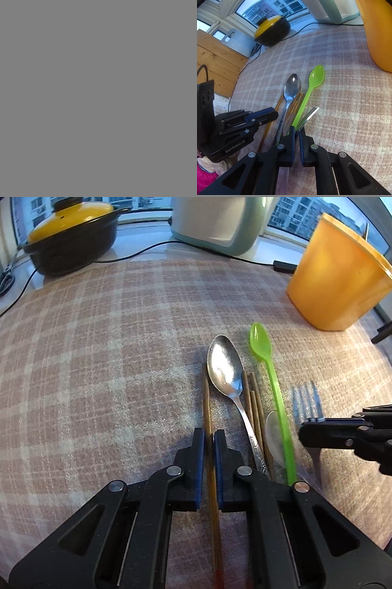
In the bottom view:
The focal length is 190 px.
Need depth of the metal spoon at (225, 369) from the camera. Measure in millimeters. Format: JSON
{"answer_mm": 141}
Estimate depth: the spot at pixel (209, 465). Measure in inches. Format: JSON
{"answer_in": 5}
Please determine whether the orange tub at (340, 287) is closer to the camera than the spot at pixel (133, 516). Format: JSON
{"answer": false}
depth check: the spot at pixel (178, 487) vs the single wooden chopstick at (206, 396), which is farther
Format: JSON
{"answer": "single wooden chopstick at (206, 396)"}
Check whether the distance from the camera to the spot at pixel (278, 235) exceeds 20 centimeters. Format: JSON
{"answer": true}
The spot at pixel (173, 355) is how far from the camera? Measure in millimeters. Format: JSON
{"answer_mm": 150}
